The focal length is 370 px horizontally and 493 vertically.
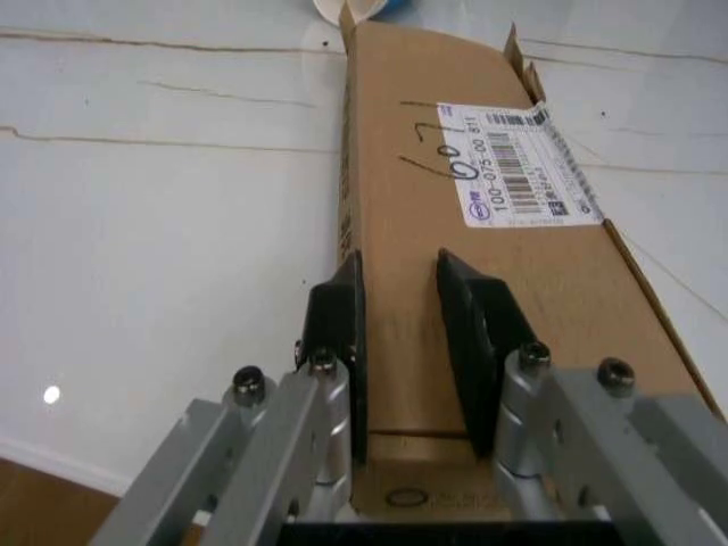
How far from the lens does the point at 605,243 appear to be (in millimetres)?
191

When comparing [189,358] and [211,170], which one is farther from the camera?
[211,170]

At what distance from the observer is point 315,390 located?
0.289 ft

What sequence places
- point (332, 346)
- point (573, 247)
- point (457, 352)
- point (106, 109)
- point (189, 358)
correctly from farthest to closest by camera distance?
point (106, 109) → point (189, 358) → point (573, 247) → point (457, 352) → point (332, 346)

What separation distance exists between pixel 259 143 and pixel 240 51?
0.11m

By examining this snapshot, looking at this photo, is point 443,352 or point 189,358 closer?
point 443,352

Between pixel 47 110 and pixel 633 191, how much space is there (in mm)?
506

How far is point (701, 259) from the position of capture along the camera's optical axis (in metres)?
0.28

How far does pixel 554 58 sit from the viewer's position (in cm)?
40.3

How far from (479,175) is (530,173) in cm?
3.5

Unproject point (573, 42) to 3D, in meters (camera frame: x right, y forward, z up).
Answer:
(0.248, 0.422, 0.201)

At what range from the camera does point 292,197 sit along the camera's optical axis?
0.28 m

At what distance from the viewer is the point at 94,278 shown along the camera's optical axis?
24.0 cm

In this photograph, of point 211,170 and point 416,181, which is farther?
point 211,170

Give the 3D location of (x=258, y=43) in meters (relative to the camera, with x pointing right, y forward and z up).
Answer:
(-0.105, 0.380, 0.179)

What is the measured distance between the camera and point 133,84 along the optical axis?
0.34m

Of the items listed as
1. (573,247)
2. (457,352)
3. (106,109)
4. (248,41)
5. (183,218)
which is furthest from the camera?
(248,41)

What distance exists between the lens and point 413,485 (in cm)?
11.3

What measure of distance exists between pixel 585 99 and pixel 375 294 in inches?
13.35

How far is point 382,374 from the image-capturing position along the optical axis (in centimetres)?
13.1

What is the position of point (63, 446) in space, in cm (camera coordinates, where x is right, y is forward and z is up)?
(-15.0, 18.4, -6.6)

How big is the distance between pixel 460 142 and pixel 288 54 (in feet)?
0.74

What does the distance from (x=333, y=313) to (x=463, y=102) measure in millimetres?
191
